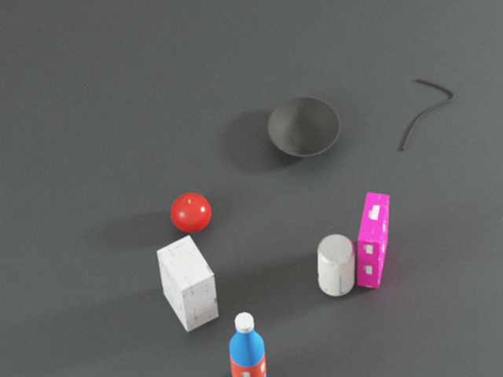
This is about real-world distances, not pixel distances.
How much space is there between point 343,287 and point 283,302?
0.117 meters

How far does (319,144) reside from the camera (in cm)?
368.0

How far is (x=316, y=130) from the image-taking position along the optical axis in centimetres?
369.8

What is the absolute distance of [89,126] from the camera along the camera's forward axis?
146.87 inches

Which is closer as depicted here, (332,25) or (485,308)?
(485,308)

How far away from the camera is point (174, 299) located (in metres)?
3.453

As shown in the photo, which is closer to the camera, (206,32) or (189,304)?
(189,304)

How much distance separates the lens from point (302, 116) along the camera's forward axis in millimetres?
3711

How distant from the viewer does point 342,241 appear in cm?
342.5

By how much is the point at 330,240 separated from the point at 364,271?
0.094m

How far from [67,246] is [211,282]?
1.158 feet

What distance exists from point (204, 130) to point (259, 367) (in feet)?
1.929

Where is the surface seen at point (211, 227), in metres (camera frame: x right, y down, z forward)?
(-0.076, 0.074, 3.595)

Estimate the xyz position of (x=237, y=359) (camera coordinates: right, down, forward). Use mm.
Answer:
(-24, 298, 3290)

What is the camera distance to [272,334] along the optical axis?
3467mm

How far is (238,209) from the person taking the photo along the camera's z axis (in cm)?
361.4
